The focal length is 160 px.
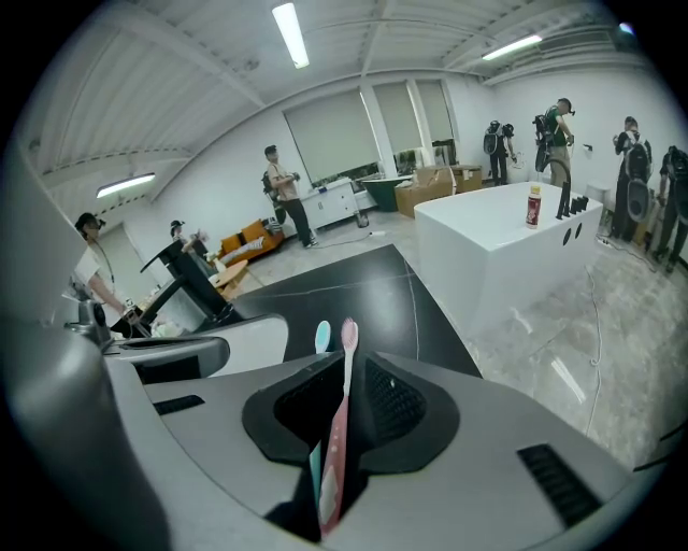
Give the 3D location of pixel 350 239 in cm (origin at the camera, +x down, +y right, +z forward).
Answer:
(-51.5, -2.4, 235.7)

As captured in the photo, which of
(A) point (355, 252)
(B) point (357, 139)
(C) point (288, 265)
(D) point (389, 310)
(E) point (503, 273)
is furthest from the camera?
(B) point (357, 139)

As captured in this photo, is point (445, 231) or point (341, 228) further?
point (341, 228)

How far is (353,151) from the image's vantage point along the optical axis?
2773mm

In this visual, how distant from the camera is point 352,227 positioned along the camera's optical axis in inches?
108.79

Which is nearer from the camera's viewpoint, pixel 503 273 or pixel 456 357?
pixel 456 357

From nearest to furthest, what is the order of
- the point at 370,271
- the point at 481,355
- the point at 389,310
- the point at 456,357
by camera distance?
the point at 456,357
the point at 389,310
the point at 370,271
the point at 481,355

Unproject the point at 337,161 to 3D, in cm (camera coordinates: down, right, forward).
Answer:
(-224.6, -31.3, 286.1)

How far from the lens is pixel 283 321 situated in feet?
0.78

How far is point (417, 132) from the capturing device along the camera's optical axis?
8.487ft

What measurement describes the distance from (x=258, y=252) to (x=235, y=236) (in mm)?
820

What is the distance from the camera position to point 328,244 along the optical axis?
8.073ft

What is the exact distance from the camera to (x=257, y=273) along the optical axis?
2.50 meters

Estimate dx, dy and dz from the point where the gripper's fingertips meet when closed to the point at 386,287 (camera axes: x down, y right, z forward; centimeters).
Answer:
(-3.5, 5.2, 10.6)

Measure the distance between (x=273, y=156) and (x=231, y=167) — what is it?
157.5cm

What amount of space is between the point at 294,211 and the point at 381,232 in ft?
4.41

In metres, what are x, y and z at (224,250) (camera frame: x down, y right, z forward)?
(-0.552, -2.931, 3.121)

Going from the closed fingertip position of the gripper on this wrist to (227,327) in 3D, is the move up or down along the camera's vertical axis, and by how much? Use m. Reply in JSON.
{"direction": "down", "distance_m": 0.050}

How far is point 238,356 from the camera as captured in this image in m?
0.20

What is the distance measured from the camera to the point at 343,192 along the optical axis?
2.65 m

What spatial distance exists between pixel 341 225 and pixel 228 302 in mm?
2908

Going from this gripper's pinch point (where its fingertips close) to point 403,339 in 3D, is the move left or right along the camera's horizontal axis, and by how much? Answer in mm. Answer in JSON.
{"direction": "right", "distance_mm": 57}

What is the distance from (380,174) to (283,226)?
92.42 inches

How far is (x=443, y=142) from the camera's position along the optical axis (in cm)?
268.3

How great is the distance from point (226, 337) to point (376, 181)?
9.538ft

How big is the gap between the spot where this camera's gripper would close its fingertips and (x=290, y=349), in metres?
0.11

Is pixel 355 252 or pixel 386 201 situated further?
pixel 386 201
